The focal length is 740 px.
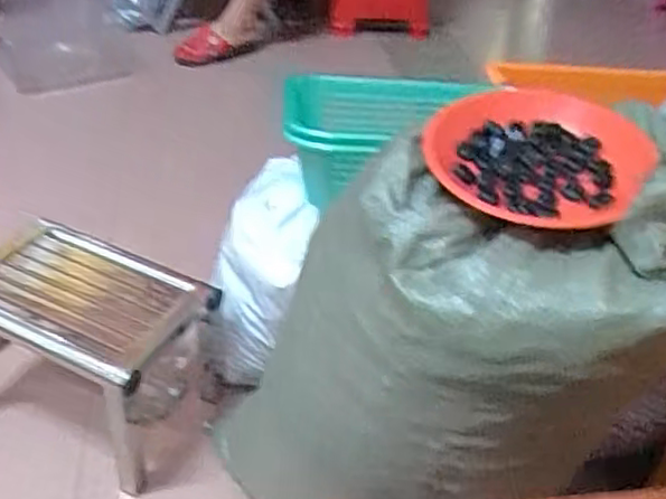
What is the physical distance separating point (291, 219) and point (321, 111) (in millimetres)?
217

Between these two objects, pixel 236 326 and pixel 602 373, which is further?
pixel 236 326

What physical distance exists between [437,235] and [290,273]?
37.6 cm

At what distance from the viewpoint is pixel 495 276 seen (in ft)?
1.807

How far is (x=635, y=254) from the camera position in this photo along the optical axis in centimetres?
55.2

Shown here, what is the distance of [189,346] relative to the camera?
110.0 centimetres

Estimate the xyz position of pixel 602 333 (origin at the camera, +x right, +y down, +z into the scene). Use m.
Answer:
(0.190, 0.060, 0.518)

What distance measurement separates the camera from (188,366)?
3.594 feet

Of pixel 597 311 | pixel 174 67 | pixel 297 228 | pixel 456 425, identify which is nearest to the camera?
pixel 597 311

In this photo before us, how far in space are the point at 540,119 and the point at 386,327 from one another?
0.764ft

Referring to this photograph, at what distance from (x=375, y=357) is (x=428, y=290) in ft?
0.288

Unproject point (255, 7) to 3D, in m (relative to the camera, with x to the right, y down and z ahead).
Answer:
(-0.222, -0.697, 2.134)

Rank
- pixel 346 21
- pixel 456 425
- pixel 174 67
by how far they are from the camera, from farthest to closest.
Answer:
pixel 346 21, pixel 174 67, pixel 456 425

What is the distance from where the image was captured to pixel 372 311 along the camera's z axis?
61.7 cm

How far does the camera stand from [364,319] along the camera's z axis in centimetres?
63.1

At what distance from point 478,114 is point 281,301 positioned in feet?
1.225

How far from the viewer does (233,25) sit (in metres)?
2.209

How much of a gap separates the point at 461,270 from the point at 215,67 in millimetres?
1364

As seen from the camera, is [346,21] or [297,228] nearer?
[297,228]

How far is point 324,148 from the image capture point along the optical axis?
88.5 cm

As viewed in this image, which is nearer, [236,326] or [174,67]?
[236,326]

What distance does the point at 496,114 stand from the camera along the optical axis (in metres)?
0.656

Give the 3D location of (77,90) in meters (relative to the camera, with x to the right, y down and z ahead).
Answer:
(-0.611, -0.382, 1.785)
